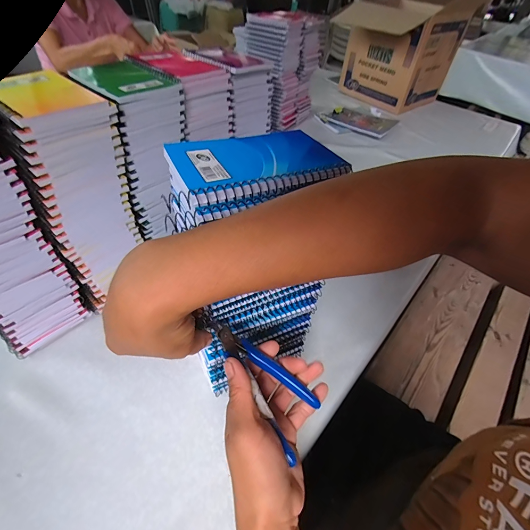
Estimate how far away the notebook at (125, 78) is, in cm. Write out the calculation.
Endpoints: (68, 73), (181, 91)
Actual size ~ 14.4 cm
Apparent size = sqrt((181 - 68)**2 + (91 - 73)**2) = 114 px
Focal length ~ 300 px
Distance from the camera = focal length * actual size / apparent size = 300 * 14.4 / 114 = 37.9 cm
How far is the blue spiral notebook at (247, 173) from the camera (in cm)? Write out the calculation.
Endpoints: (173, 189), (350, 164)
Actual size ~ 14.3 cm
Apparent size = sqrt((350 - 173)**2 + (189 - 164)**2) = 179 px
Distance from the camera = focal length * actual size / apparent size = 300 * 14.3 / 179 = 24.0 cm
